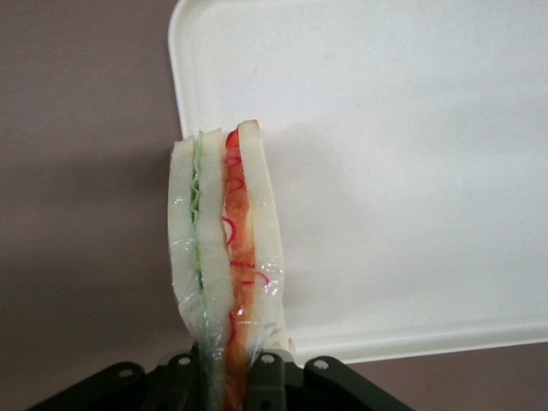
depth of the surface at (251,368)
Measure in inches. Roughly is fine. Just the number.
4
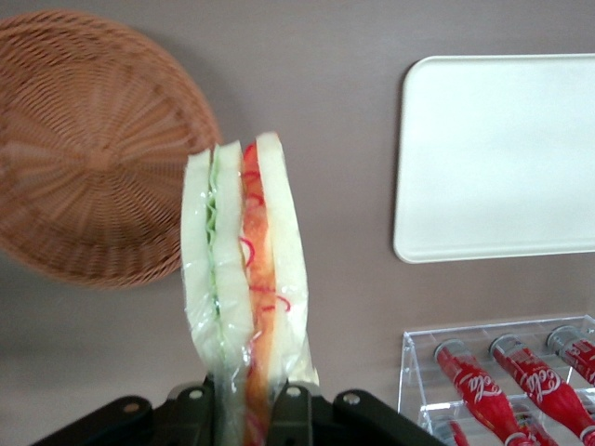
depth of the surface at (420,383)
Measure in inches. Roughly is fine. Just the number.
21
